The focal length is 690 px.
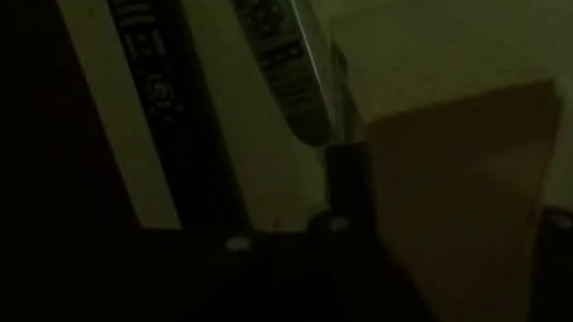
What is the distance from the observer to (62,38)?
1.918ft

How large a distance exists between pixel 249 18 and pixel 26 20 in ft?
0.77

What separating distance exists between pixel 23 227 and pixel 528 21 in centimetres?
41.4

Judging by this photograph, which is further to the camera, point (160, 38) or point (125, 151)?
point (125, 151)

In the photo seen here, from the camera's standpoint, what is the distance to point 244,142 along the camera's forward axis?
1.666 feet

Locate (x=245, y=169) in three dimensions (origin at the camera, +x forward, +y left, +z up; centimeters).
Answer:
(52.0, 3.0, -0.6)

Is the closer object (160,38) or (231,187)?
(160,38)

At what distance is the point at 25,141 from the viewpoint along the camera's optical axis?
56.1cm

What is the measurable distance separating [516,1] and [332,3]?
0.11 m

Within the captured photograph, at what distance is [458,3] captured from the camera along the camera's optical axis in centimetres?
36.9

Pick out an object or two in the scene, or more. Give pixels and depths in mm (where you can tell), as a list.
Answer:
- silver remote (263,10): 421 mm
- black remote (160,77): 497 mm
- book (463,238)

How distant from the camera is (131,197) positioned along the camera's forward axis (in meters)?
0.63

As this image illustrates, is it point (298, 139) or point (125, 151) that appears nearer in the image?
point (298, 139)

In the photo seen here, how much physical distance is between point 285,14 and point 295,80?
41 mm

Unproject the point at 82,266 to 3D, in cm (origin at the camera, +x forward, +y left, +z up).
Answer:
(60.1, 17.3, -8.9)

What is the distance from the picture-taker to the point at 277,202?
20.25 inches

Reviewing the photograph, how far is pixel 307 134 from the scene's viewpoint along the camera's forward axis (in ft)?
1.44

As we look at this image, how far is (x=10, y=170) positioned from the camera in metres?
0.55
